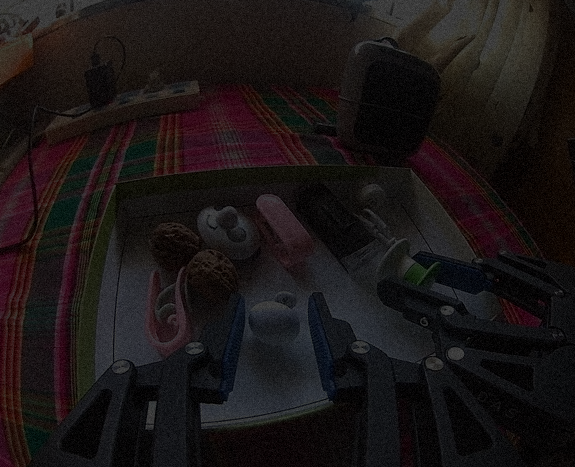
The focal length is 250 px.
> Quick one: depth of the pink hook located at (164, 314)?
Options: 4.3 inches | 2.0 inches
4.3 inches
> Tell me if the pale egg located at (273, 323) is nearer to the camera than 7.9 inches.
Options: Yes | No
Yes
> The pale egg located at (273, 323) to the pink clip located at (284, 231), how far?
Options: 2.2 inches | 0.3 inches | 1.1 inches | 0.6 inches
2.2 inches
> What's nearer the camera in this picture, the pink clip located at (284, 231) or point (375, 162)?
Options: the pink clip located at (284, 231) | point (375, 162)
the pink clip located at (284, 231)
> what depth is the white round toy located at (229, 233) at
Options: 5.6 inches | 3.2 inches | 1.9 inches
5.6 inches
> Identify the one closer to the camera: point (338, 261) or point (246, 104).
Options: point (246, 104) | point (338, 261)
point (338, 261)
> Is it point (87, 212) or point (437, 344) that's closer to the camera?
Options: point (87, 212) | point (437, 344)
point (437, 344)
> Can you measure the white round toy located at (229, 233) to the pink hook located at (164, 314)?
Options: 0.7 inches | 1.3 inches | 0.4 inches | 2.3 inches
2.3 inches
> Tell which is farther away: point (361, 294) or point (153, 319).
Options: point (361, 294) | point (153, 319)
point (361, 294)
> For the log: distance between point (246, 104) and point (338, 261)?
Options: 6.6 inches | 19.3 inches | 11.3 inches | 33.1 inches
11.3 inches
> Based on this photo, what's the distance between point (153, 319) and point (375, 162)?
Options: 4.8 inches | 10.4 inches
10.4 inches
